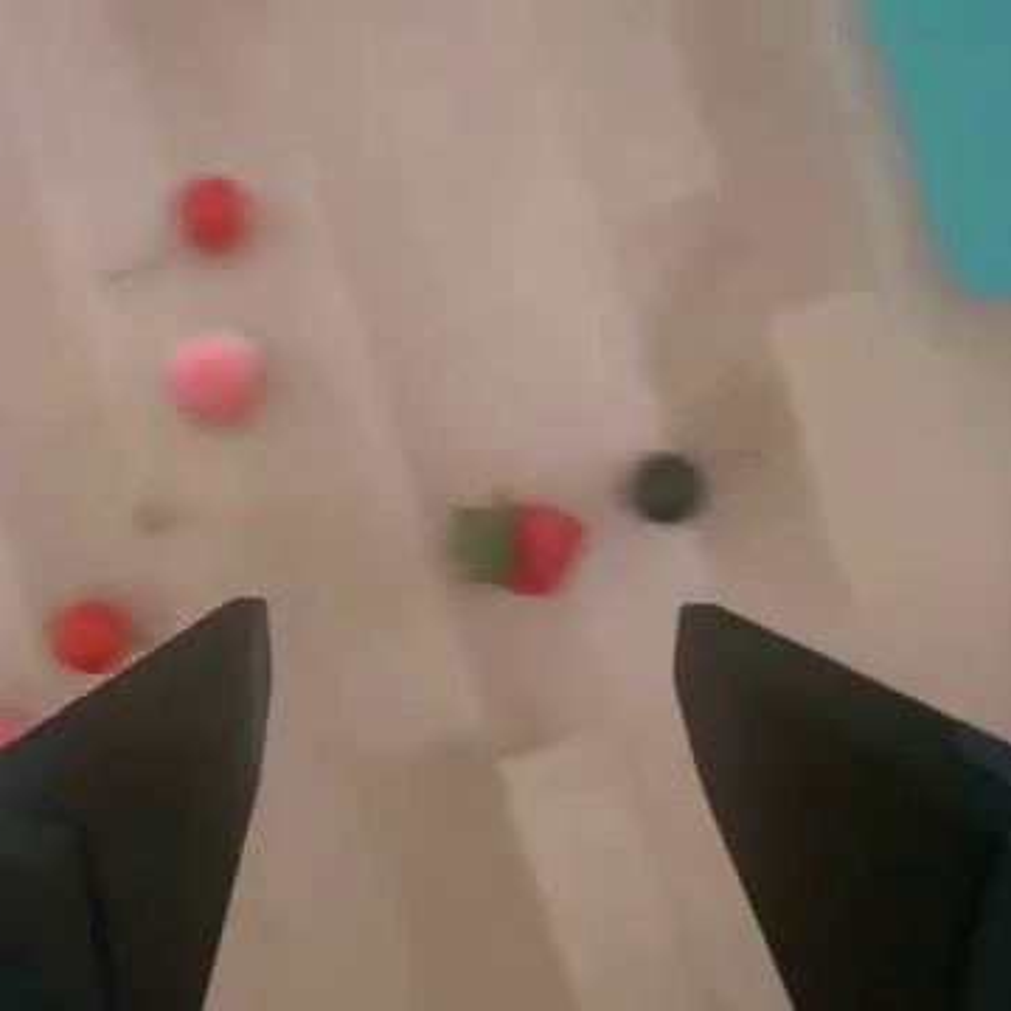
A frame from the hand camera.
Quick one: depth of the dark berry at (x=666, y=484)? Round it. Its depth is about 31 cm.
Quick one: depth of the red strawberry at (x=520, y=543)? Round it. Its depth is about 30 cm.
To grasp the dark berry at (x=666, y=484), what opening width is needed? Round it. 3 cm wide.
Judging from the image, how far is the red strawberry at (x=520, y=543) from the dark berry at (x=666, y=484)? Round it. ~5 cm
